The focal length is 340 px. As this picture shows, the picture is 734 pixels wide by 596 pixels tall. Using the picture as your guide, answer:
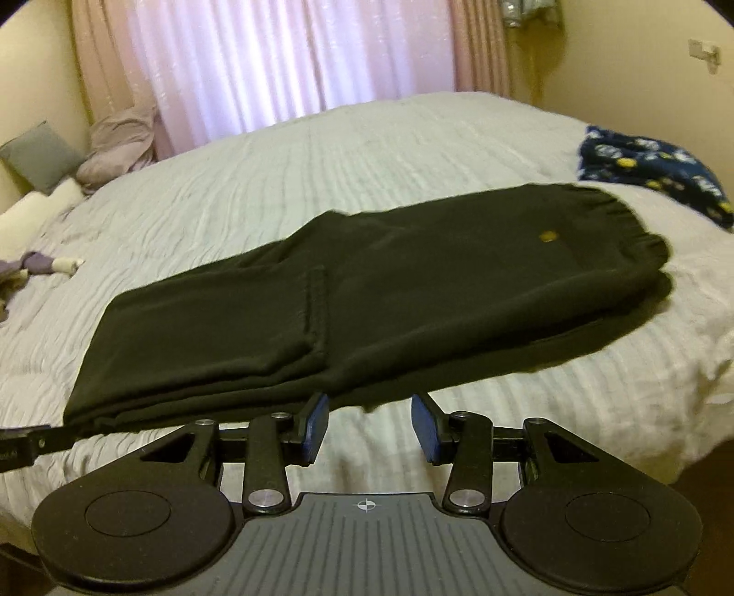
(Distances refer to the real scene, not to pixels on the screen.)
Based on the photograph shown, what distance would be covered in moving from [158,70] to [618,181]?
2.14m

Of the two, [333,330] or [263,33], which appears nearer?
[333,330]

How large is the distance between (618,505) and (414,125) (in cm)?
94.3

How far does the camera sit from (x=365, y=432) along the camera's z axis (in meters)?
0.18

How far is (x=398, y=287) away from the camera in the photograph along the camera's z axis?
258 millimetres

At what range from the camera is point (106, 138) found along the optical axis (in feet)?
4.26

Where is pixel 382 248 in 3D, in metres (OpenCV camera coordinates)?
(0.012, -0.061, 0.301)

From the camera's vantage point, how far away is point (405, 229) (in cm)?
31.6

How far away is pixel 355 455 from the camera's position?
172 millimetres

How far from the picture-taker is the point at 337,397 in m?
0.20

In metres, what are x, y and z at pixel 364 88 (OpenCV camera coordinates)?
(-0.024, -1.291, 1.638)

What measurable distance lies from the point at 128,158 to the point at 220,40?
2.664ft

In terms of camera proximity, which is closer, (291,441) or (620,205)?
(291,441)

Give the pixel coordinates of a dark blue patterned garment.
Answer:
(651, 169)

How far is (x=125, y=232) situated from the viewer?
2.057ft

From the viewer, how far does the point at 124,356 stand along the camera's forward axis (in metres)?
0.24

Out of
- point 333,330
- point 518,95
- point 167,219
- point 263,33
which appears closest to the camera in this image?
point 333,330

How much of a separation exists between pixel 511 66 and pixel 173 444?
2.41 meters
